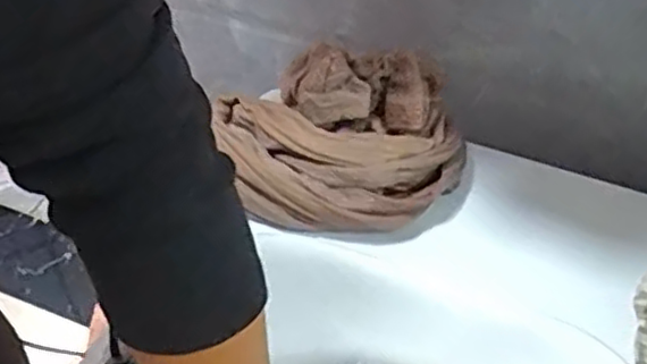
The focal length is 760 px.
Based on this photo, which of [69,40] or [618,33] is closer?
[69,40]

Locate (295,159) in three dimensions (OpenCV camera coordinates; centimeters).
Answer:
(-2.0, -1.7, 56.2)

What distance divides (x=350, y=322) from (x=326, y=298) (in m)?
0.023

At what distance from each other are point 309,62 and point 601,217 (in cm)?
25.7

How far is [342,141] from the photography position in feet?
1.839

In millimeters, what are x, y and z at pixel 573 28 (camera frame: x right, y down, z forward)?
(198, -121, 607)

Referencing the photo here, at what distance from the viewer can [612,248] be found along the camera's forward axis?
574mm

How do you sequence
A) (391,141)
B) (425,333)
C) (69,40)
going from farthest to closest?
(391,141) > (425,333) > (69,40)

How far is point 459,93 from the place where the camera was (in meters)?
0.667

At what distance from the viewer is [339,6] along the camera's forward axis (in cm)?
65.1

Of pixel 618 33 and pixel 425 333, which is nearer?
pixel 425 333

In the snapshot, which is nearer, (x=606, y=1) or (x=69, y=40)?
(x=69, y=40)

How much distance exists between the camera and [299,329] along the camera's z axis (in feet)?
1.743

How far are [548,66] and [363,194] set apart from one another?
0.680 feet

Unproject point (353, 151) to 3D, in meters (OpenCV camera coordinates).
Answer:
(0.022, -0.022, 0.555)

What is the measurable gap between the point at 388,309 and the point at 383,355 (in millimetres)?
32

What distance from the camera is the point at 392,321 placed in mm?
520

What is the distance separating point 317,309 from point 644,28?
0.328m

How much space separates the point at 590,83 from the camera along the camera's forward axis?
62.7 centimetres

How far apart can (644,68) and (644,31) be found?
0.031 metres

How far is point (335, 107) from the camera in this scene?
1.871ft

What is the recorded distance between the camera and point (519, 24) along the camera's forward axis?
621 mm

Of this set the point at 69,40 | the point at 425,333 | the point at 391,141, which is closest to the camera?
the point at 69,40
